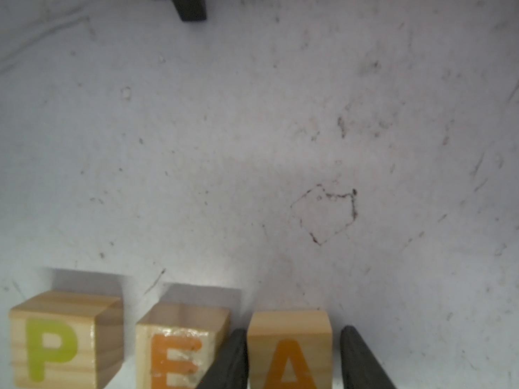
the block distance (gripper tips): 0.011 m
